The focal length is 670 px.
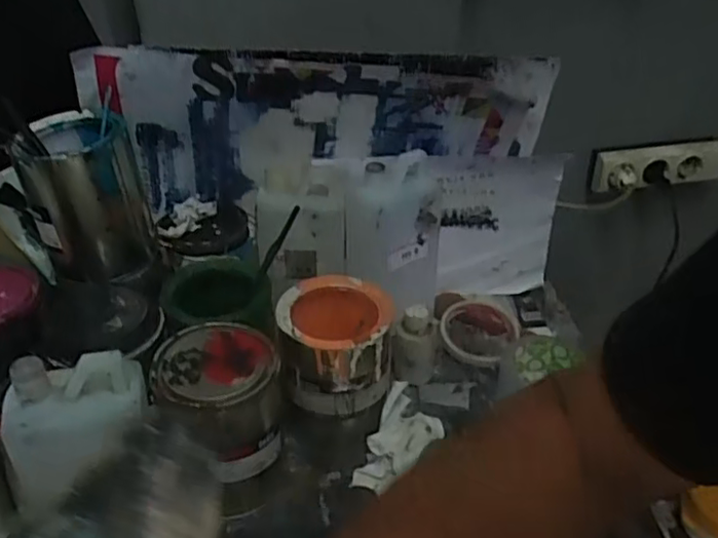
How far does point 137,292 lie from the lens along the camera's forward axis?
0.640 m

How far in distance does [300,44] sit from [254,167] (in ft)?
0.473

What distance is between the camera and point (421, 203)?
0.726m

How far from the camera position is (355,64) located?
2.157 ft

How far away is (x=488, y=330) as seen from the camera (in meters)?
0.830

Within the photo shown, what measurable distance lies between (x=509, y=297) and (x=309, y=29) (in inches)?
16.80

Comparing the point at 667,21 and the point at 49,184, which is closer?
the point at 49,184

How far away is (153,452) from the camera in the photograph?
254mm

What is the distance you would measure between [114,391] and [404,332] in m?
0.334

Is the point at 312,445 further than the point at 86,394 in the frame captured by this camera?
Yes

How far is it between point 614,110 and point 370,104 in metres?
0.356

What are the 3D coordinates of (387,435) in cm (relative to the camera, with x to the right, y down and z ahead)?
(2.7, 16.0, 64.2)

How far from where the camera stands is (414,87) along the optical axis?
2.249 ft

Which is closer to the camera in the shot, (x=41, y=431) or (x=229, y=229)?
(x=41, y=431)

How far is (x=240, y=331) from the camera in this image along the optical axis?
60.2 cm

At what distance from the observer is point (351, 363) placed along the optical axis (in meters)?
0.608

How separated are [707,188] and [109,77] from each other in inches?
33.94

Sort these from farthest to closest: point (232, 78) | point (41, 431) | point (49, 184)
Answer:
point (232, 78)
point (49, 184)
point (41, 431)

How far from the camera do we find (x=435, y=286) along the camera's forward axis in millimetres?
882

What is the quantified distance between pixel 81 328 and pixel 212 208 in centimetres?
22.8

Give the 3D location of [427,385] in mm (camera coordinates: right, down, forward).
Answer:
(75, 128, 742)

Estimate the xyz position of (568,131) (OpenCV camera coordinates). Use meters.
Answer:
(0.258, -0.170, 0.846)

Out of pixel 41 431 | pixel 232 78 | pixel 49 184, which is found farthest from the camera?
pixel 232 78
